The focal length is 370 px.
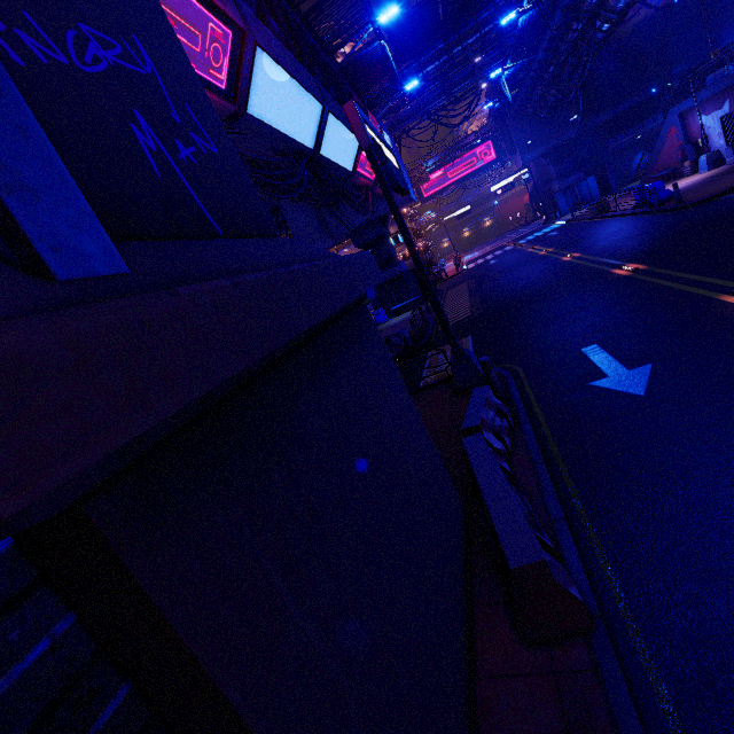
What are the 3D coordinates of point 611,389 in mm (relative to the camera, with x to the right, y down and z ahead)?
(4574, 418, 6855)

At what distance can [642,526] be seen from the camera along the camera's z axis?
414 centimetres

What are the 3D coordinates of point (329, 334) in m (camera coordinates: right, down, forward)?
(-0.34, -0.30, 3.37)

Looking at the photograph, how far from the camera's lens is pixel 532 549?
324 cm

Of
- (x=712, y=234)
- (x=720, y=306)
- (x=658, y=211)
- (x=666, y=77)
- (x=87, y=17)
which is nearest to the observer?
(x=87, y=17)

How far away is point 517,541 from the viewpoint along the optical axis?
133 inches

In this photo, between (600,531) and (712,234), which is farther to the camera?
(712,234)

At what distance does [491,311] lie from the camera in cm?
1692

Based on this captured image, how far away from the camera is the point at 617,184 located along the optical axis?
131ft

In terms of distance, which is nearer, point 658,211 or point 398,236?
point 658,211

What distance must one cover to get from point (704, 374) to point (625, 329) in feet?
10.1

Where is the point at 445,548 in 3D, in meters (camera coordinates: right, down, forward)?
(0.86, 1.99, 4.03)

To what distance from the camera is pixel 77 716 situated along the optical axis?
1.26 meters

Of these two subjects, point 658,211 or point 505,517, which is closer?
point 505,517

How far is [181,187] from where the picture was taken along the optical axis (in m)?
2.94

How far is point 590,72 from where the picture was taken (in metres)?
37.4

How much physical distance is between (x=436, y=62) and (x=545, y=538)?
38.6 metres

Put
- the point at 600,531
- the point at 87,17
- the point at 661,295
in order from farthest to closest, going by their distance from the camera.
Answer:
the point at 661,295
the point at 600,531
the point at 87,17

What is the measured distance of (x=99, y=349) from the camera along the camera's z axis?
1.13 m

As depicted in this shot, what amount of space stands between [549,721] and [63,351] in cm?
402

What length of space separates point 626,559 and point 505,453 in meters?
2.14

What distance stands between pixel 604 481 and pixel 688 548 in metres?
1.30

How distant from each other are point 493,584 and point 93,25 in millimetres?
6194
